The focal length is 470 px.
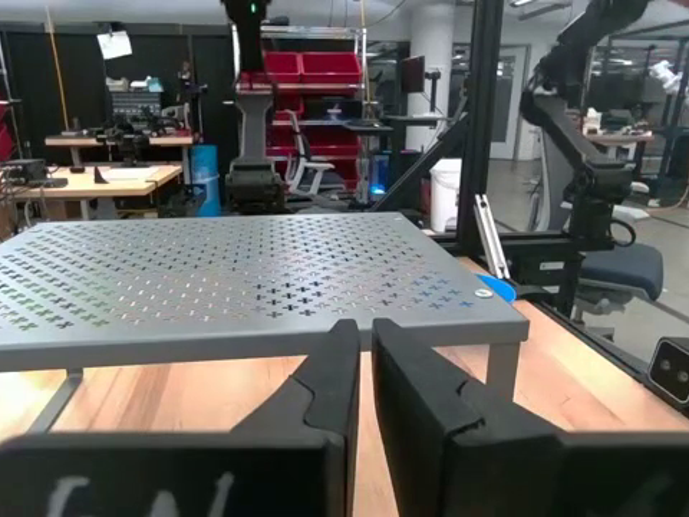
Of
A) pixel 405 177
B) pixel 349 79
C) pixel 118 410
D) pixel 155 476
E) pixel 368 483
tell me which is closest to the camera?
pixel 155 476

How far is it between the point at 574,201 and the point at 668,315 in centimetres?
198.4

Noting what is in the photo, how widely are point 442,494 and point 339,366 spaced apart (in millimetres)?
25

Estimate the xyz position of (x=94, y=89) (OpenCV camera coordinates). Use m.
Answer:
(-2.359, -1.588, 4.262)

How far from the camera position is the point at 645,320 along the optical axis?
2.335 m

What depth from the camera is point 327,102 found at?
12.243ft

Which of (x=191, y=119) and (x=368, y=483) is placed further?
(x=191, y=119)

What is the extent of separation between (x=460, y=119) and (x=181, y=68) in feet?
13.854

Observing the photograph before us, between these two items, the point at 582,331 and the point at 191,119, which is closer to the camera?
the point at 582,331

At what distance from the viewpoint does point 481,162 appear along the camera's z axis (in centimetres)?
76.8

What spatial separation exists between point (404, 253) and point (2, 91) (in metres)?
4.680

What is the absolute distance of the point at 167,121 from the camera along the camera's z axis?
4.277 m

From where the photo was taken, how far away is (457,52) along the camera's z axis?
13.116 feet

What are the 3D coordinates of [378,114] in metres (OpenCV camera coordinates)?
(0.260, -1.132, 3.673)

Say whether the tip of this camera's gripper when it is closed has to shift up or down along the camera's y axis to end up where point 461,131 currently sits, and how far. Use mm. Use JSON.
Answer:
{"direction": "up", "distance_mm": 228}

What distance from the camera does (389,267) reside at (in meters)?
0.288

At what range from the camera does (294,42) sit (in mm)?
4080

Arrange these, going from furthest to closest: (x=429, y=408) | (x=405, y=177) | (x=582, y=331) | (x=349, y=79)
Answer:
(x=349, y=79) > (x=405, y=177) > (x=582, y=331) > (x=429, y=408)

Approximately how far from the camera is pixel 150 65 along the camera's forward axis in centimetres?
426.8

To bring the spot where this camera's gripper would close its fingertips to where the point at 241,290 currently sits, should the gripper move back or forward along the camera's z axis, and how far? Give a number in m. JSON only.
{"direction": "forward", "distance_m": 0.140}

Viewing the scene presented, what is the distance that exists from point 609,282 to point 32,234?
1.915m

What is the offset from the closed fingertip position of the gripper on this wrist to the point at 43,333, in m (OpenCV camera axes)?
(-0.138, 0.013, 0.088)

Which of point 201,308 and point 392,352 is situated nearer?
point 392,352

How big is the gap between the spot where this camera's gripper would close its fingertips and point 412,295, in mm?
141

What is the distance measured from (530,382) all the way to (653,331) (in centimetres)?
221.4

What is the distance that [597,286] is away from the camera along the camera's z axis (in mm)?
1816

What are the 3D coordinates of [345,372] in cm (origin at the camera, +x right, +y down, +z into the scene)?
(0.0, 1.9, 7.7)
